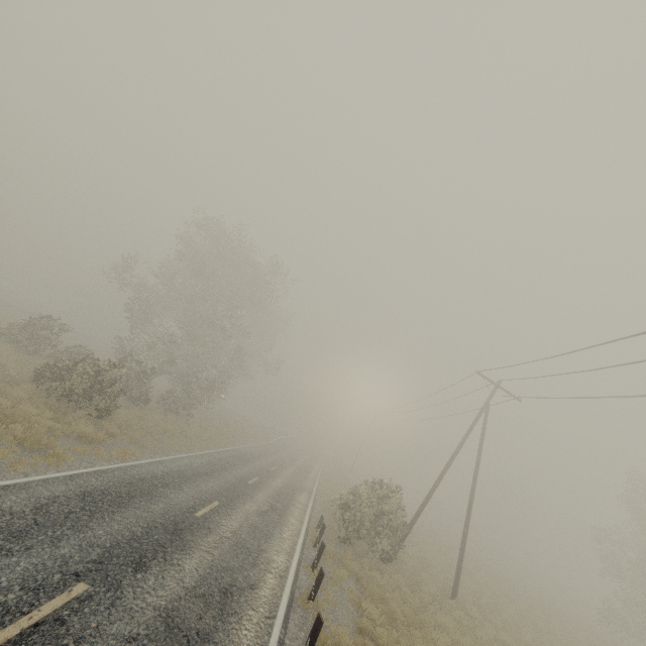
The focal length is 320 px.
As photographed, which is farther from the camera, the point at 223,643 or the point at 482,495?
the point at 482,495

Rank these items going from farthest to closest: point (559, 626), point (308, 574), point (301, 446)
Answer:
point (301, 446)
point (559, 626)
point (308, 574)

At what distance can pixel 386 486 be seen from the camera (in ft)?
58.1

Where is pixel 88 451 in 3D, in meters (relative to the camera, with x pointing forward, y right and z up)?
(11.81, -8.58, -4.71)

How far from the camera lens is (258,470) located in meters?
22.0

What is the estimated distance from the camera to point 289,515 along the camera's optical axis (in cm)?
1612

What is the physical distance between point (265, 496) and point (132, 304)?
2310 cm

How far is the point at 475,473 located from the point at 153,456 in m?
17.0

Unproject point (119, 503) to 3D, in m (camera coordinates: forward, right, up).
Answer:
(9.20, -5.80, -5.13)

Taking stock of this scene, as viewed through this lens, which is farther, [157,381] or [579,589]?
[579,589]

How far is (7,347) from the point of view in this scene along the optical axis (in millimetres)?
19891

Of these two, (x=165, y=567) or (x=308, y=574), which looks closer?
(x=165, y=567)

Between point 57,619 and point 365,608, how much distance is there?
9.21 meters

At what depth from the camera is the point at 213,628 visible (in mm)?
6492

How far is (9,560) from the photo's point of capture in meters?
5.59

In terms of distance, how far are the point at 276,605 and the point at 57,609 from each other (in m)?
5.25

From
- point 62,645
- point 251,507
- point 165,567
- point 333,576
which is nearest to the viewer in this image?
point 62,645

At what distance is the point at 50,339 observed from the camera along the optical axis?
22891mm

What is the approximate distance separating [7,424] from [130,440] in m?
5.49

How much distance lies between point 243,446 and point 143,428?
12635 millimetres

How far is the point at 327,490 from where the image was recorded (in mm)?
29859

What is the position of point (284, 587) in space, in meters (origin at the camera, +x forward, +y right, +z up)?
(9.43, -1.13, -7.74)
